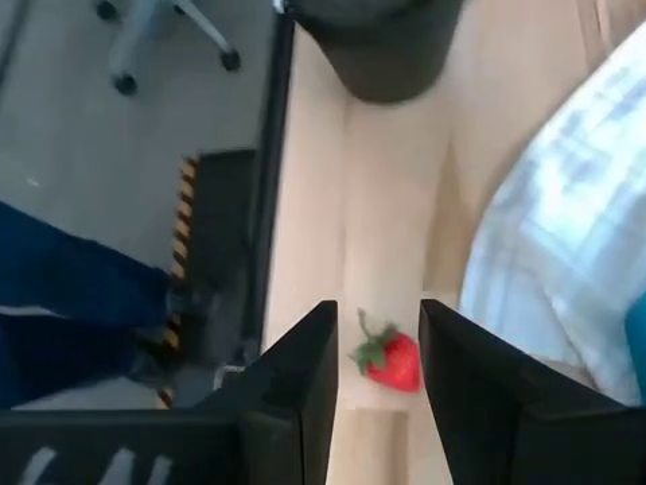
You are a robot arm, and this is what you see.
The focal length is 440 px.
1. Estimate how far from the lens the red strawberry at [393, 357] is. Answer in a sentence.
The red strawberry at [393, 357] has a depth from the camera of 240 millimeters.
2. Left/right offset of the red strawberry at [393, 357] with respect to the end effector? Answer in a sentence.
The lateral offset of the red strawberry at [393, 357] from the gripper fingertips is 17 millimeters right.
